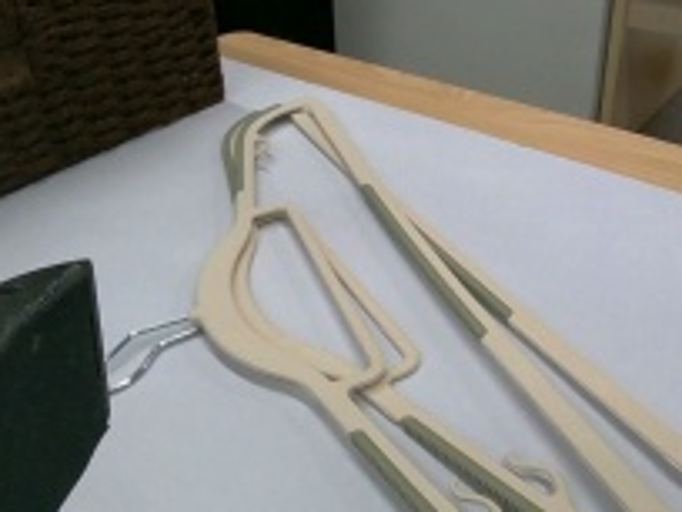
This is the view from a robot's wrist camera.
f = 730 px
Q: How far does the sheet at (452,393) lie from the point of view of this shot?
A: I'd estimate 0.313 meters.
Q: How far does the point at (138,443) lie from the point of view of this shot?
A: I'd estimate 0.306 meters.
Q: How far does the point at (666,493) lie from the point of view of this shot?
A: I'd estimate 0.263 meters.
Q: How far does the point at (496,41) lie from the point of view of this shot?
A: I'd estimate 1.585 meters.
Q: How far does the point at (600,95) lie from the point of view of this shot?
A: I'd estimate 1.534 meters.
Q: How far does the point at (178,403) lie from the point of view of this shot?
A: I'd estimate 0.323 meters.
